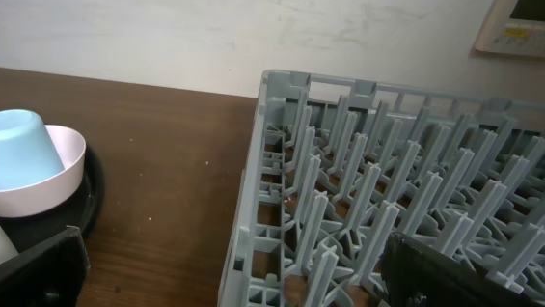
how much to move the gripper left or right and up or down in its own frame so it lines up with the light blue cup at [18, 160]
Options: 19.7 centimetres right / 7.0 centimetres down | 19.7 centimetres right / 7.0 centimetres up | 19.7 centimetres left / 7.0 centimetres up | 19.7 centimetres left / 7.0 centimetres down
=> 19.7 centimetres left / 7.0 centimetres down
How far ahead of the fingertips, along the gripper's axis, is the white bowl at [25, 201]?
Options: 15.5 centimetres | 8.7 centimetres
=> 15.5 centimetres
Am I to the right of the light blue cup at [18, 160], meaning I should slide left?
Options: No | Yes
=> Yes
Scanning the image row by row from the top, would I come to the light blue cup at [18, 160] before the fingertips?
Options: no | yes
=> yes
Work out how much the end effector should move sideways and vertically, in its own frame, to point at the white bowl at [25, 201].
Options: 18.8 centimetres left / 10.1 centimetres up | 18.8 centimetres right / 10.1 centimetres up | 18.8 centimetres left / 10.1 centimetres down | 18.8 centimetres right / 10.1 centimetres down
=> 18.8 centimetres left / 10.1 centimetres down
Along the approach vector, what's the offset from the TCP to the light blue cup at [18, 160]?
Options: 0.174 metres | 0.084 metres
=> 0.174 metres
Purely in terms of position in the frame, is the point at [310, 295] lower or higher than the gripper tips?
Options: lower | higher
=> lower
